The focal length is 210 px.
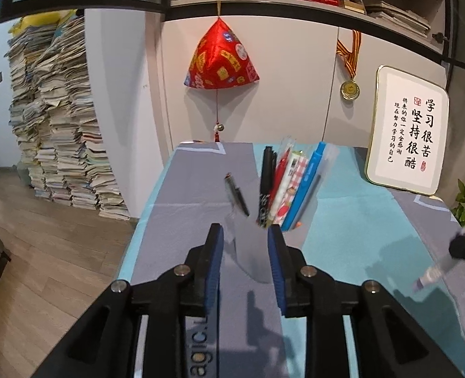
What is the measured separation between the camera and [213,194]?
1.099 feet

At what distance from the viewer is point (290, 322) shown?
17.9 cm

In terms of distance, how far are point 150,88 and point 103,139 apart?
27.7cm

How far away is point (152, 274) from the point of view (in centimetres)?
22.4

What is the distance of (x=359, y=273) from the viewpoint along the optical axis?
214mm

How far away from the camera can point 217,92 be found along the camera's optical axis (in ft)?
1.942

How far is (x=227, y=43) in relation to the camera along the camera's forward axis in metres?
0.420

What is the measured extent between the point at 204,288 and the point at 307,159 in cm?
15.0

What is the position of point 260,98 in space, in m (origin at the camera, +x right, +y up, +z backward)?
(0.081, 0.272, -0.596)

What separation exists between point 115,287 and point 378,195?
0.404 m

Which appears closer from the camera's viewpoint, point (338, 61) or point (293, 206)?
point (293, 206)

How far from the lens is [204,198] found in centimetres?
32.9

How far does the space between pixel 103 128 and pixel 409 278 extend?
2.863 ft

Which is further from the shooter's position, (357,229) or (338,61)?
(338,61)

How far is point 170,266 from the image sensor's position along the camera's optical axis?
235 millimetres

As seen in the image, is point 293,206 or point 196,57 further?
point 196,57

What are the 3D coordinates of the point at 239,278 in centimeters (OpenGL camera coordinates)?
(0.6, -10.1, -22.5)
